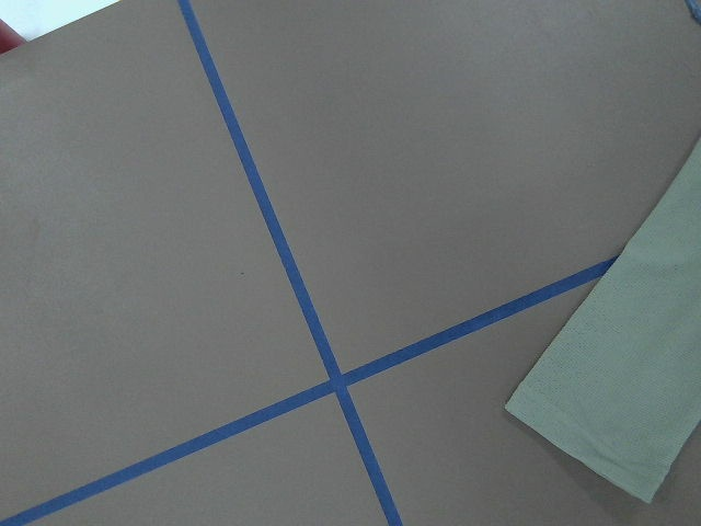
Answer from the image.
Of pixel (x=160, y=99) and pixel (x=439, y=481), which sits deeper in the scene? Pixel (x=160, y=99) sits farther back.
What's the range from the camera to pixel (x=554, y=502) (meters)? The depth is 0.378 m.
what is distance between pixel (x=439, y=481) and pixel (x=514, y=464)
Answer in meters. 0.058 m
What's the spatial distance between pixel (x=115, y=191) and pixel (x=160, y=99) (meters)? They're about 0.091 m apart.
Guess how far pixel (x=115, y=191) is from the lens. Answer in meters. 0.442 m, roughly.
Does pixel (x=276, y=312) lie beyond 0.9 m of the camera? No
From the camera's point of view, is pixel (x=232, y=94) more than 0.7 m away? No
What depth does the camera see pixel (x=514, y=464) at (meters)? It's about 0.384 m away.
